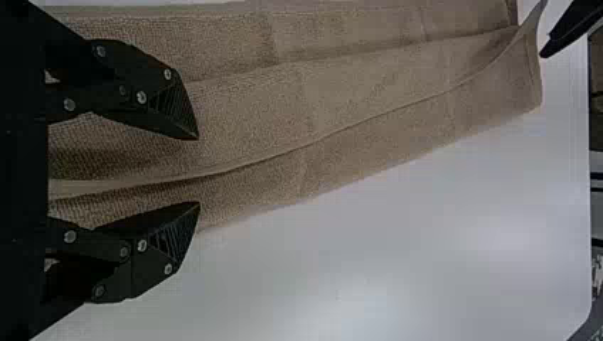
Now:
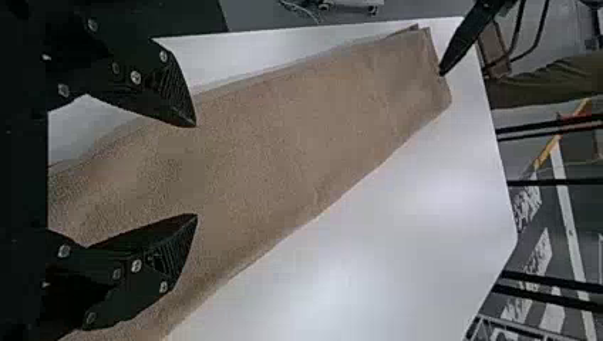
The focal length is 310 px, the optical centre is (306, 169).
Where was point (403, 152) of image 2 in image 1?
[450, 152]
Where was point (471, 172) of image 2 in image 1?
[544, 206]
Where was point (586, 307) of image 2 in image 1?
out of view
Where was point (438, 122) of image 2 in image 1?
[512, 128]
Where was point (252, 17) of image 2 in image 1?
out of view
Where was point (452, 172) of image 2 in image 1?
[517, 199]
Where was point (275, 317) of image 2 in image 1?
[190, 327]
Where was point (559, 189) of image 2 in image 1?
out of view
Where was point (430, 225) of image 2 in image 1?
[467, 260]
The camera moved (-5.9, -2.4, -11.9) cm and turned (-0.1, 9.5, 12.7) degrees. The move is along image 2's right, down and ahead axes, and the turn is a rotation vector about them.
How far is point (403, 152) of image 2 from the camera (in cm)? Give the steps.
Same point in image 1: (450, 152)
Lens distortion: small
Without the rotation = (450, 152) rotated by (0.1, -9.5, -12.7) degrees = (385, 128)
Disparity in y = 128 - 152 = -24 px
Pixels from centre = 128 - 169 = -41 px
Depth = (focal length × move down - pixels from centre × move ahead) / disparity = (310 × (-2.4) - (-41) × (-11.9)) / (-24) = (-744 - 487.9) / (-24) = -1231.9 / (-24) = 51.3 cm
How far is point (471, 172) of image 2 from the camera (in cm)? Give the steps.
Same point in image 1: (544, 206)
Lens distortion: small
Without the rotation = (544, 206) rotated by (0.1, -9.5, -12.7) degrees = (473, 159)
Disparity in y = 159 - 172 = -13 px
Pixels from centre = 159 - 169 = -10 px
Depth = (focal length × move down - pixels from centre × move ahead) / disparity = (310 × (-2.4) - (-10) × (-11.9)) / (-13) = (-744 - 119) / (-13) = -863 / (-13) = 66.4 cm
